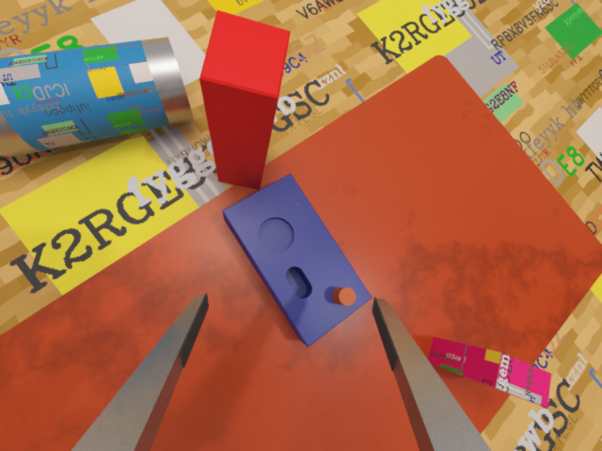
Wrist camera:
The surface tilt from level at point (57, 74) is 8 deg.
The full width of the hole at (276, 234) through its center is 0.02 m.
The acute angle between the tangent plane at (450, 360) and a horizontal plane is 90 deg.
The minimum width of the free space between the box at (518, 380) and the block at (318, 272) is 0.06 m.
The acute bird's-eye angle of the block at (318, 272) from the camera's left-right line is 56 deg.
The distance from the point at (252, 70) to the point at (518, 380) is 0.20 m.
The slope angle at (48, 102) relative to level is 38 deg.
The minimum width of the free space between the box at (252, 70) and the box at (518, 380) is 0.16 m.
